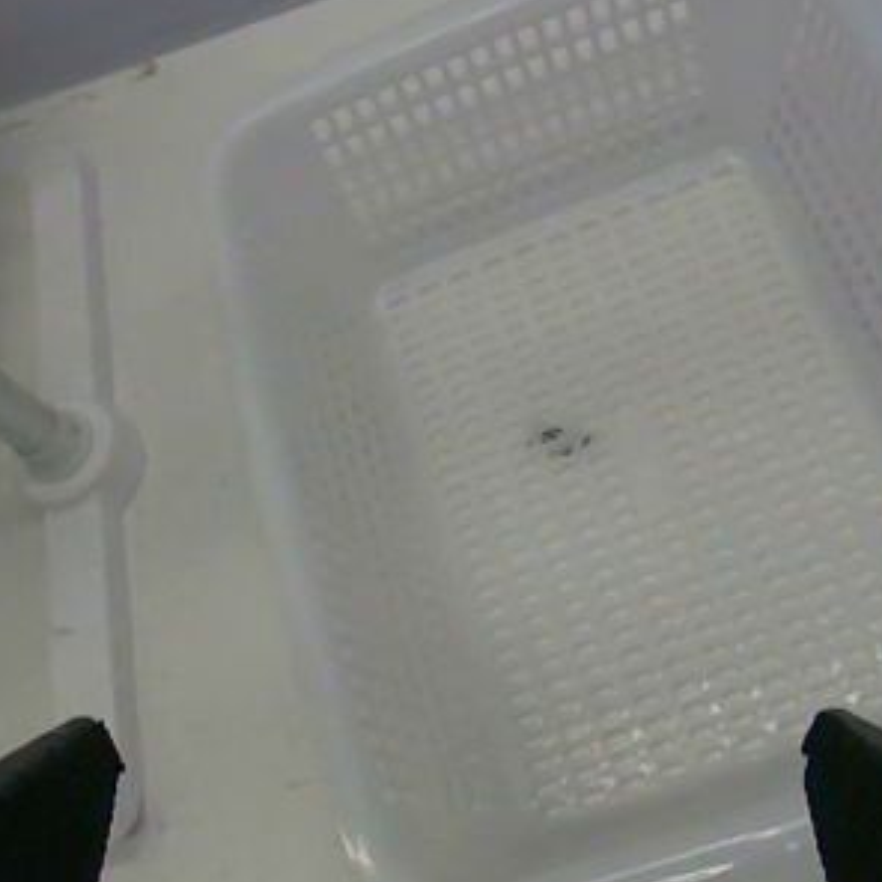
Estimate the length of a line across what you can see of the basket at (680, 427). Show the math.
Actual size ≈ 32.3 cm
Edge pixels: (433, 16), (797, 756)
Size in pixels = √((797 - 433)² + (756 - 16)²) = 825 px
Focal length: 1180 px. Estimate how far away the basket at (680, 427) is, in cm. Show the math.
Depth = focal length · actual size / size in pixels = 1180 · 32.3 / 825 = 46.2 cm
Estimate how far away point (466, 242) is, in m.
0.544
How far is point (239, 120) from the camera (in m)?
0.476
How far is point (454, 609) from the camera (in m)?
0.482
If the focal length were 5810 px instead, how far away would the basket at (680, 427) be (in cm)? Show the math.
Depth = focal length · actual size / size in pixels = 5810 · 32.3 / 825 = 227.5 cm
